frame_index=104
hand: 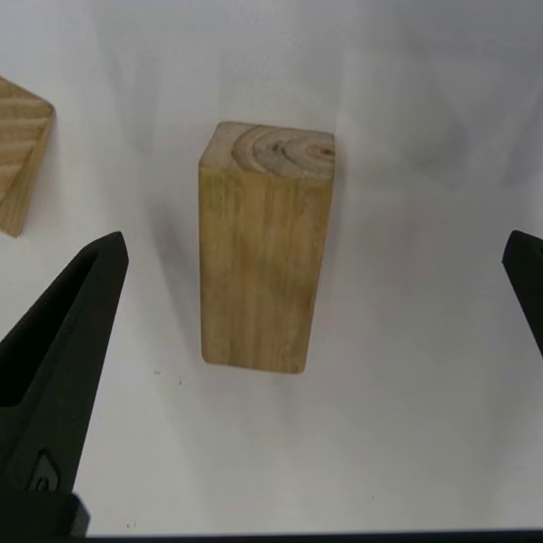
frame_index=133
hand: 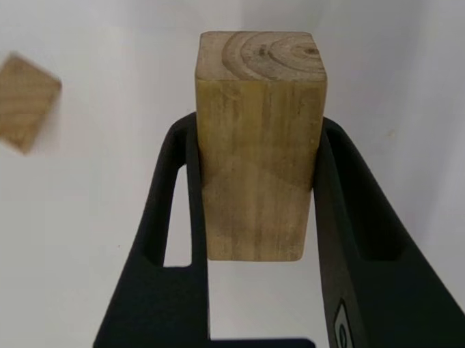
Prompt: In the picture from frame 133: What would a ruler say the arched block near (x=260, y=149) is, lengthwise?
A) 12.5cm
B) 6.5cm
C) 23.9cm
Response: B

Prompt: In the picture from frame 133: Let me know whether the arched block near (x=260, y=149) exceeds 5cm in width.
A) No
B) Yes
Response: A

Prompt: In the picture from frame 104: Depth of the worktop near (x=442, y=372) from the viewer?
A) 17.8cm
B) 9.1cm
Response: A

